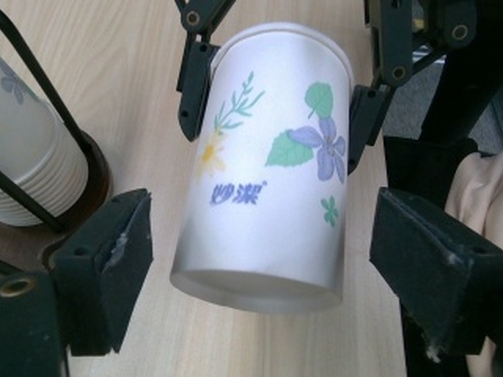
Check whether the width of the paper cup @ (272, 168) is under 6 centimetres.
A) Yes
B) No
A) Yes
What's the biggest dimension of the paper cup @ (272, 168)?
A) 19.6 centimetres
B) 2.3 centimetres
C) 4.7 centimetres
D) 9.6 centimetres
D) 9.6 centimetres
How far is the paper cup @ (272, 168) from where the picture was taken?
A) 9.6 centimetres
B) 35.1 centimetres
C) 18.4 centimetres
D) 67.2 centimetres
A) 9.6 centimetres
